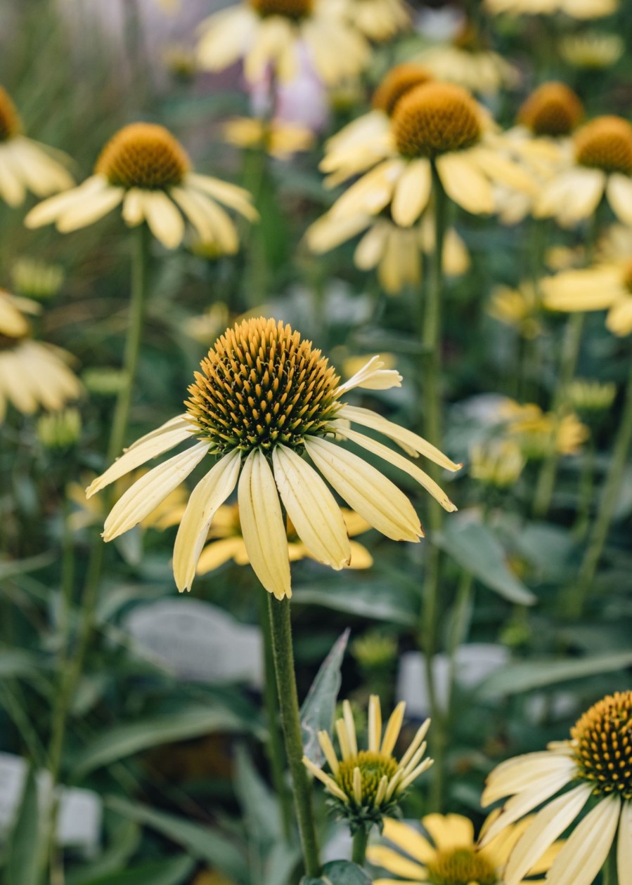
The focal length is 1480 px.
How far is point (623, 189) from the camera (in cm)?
58.2
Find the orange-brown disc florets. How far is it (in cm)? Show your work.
Position in the image: (262, 390)
Endpoints: (186, 404), (337, 377)
Size in pixels = sqrt((337 - 186)^2 + (404 - 377)^2) = 153 px
True size ≈ 3.9 cm
Distance from the camera = focal length * true size / size in pixels = 1480 * 3.9 / 153 = 37.7 cm
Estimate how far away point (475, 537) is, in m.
0.493
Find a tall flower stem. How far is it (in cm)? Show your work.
Position in the image: (95, 547)
Endpoints: (43, 861), (145, 228)
Size in pixels = sqrt((145 - 43)^2 + (861 - 228)^2) = 641 px
True size ≈ 22.7 cm
Distance from the camera = focal length * true size / size in pixels = 1480 * 22.7 / 641 = 52.4 cm
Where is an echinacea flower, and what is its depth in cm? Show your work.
Position in the image: (268, 449)
Endpoints: (88, 489), (458, 466)
Size in pixels = sqrt((458 - 88)^2 + (489 - 466)^2) = 371 px
True size ≈ 9.1 cm
Distance from the camera = focal length * true size / size in pixels = 1480 * 9.1 / 371 = 36.3 cm
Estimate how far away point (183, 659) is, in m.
0.589
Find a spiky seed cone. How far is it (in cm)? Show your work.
Position in the image: (143, 157)
Endpoints: (98, 157), (188, 159)
Size in pixels = sqrt((188 - 98)^2 + (159 - 157)^2) = 90 px
True size ≈ 3.2 cm
Distance from the camera = focal length * true size / size in pixels = 1480 * 3.2 / 90 = 52.6 cm
